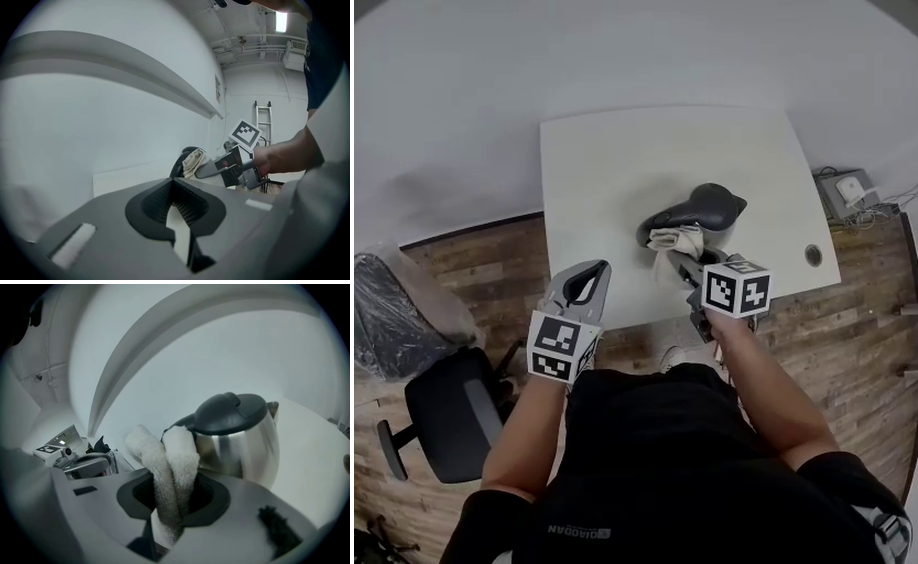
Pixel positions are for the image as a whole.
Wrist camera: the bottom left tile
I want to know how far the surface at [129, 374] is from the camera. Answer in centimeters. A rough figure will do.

55 centimeters.

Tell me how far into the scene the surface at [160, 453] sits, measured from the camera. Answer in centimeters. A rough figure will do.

7 centimeters.

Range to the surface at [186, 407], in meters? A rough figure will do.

0.53 meters.

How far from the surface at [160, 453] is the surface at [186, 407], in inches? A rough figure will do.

19 inches.

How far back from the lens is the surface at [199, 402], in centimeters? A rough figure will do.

48 centimeters.

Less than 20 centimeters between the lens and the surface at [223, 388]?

No.

